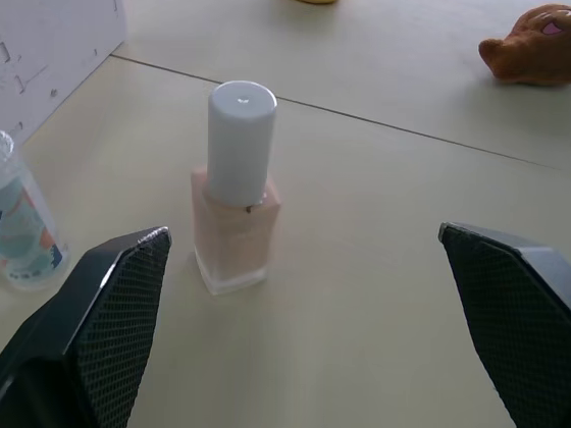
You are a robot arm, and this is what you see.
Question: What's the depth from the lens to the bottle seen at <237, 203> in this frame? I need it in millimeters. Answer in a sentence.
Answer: The bottle seen at <237, 203> has a depth from the camera of 166mm.

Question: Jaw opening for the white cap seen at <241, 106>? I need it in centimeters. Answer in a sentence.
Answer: The white cap seen at <241, 106> has a width of 2.4cm.

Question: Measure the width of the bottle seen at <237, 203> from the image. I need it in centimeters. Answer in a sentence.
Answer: The bottle seen at <237, 203> measures 3.6cm across.

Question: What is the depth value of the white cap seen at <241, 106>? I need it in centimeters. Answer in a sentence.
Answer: The white cap seen at <241, 106> sits 14.1cm from the camera.

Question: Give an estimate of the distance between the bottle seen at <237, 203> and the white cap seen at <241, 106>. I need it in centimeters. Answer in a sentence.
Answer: The white cap seen at <241, 106> lies at a distance from the bottle seen at <237, 203> of about 4.2cm.

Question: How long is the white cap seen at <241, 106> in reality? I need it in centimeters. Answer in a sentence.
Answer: The physical length of the white cap seen at <241, 106> comes to roughly 5.0cm.

